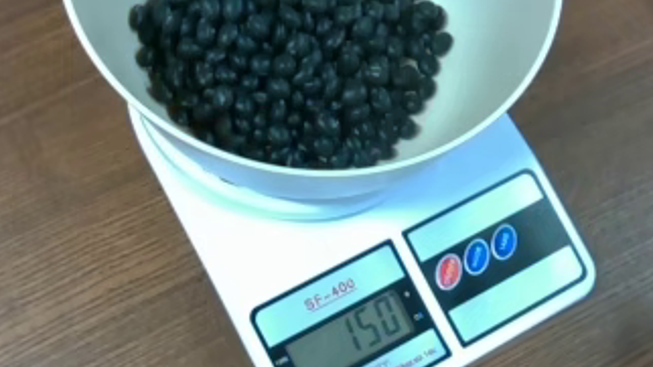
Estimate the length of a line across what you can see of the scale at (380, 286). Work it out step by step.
Actual size ≈ 14.9 cm
Edges: (216, 284), (513, 127)
Size in the image = √((513 - 216)² + (284 - 127)²) = 336 px
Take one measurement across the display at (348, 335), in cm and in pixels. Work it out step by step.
Actual size ≈ 2.0 cm
Edges: (339, 317), (362, 360)
Size in the image = √((362 - 339)² + (360 - 317)²) = 49 px
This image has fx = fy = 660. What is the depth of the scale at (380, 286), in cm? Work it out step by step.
Depth = focal length × actual size / size in the image = 660 × 14.9 / 336 = 29.3 cm
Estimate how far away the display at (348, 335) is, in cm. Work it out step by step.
Depth = focal length × actual size / size in the image = 660 × 2.0 / 49 = 26.9 cm
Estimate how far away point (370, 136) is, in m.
0.263
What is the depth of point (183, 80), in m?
0.252
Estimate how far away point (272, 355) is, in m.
0.265
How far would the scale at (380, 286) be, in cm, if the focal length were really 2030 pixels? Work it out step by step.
Depth = focal length × actual size / size in the image = 2030 × 14.9 / 336 = 90.0 cm
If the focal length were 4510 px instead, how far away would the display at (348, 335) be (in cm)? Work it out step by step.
Depth = focal length × actual size / size in the image = 4510 × 2.0 / 49 = 184.1 cm
